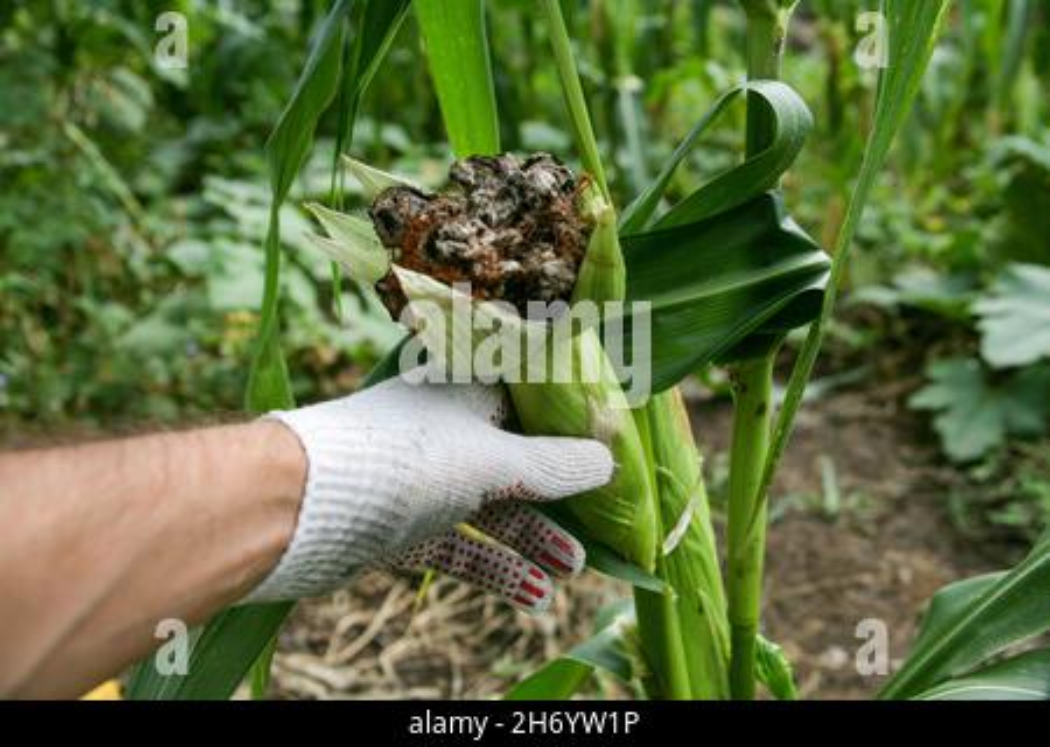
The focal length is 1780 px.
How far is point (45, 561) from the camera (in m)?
0.723
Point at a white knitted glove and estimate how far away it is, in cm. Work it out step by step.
Pixel: (432, 491)
Edge pixels: (306, 491), (605, 482)
Size in pixels = sqrt((605 - 306)^2 + (491 - 482)^2) = 299 px
Real size: about 14.6 cm
Distance = focal length * real size / size in pixels = 1780 * 14.6 / 299 = 86.9 cm
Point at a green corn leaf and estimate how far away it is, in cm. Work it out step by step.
Pixel: (722, 283)
Edge pixels: (626, 327), (815, 243)
Size in pixels = sqrt((815 - 626)^2 + (327 - 243)^2) = 207 px
Real size: about 11.0 cm
Distance = focal length * real size / size in pixels = 1780 * 11.0 / 207 = 94.6 cm
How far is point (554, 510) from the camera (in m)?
0.941
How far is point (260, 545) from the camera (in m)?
0.797
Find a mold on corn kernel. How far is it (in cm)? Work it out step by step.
Pixel: (488, 229)
Edge pixels: (379, 236), (589, 225)
Size in pixels = sqrt((589 - 379)^2 + (236 - 225)^2) = 210 px
Real size: about 9.8 cm
Distance = focal length * real size / size in pixels = 1780 * 9.8 / 210 = 83.1 cm
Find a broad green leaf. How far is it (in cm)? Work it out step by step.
Pixel: (738, 176)
Edge pixels: (624, 232), (803, 103)
Size in pixels = sqrt((803 - 624)^2 + (232 - 103)^2) = 221 px
Real size: about 11.3 cm
Distance = focal length * real size / size in pixels = 1780 * 11.3 / 221 = 91.0 cm
